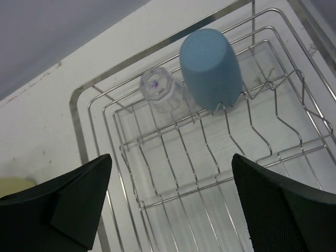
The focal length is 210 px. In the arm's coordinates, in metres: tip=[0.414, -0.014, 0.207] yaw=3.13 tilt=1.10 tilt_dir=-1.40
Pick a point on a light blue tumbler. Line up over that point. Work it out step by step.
Light blue tumbler: at (210, 68)
Where the gripper would land: (211, 162)
Offset right in the picture ~ 0.022 m
Offset up in the picture ~ 0.092 m
Picture right, in the arm's axes = (cos(yaw), sin(yaw)) = (cos(3.13), sin(3.13)) = (-1.000, 0.012)
Picture up, in the arm's axes = (-sin(yaw), cos(yaw)) = (-0.012, -1.000)
Move = offset right * picture right + offset up * picture up = 0.022 * (-1.000, 0.012) + 0.092 * (-0.012, -1.000) = (-0.023, -0.092) m
New position = tip + move = (0.414, -0.014) + (-0.023, -0.092) = (0.391, -0.106) m
Length of the move = sqrt((-0.023)**2 + (-0.092)**2) = 0.095 m
Lined up already (within 0.02 m)? 0.095 >= 0.02, so no
